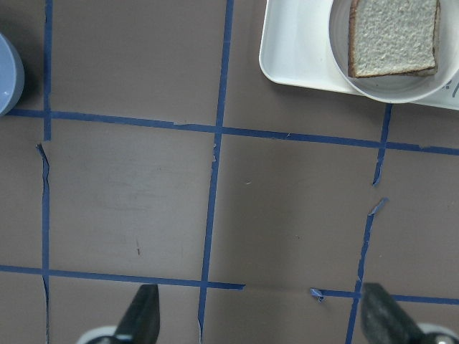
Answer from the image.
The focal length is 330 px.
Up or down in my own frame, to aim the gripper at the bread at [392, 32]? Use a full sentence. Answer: To aim directly at the bread at [392, 32], the end effector must shift, in its own frame, up.
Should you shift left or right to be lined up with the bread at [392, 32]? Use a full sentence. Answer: To grasp the bread at [392, 32], the jaws have to slide right.
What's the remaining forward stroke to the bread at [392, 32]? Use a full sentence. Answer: In the pointing direction, the distance still to close between the jaws and the bread at [392, 32] is 28.8 centimetres.
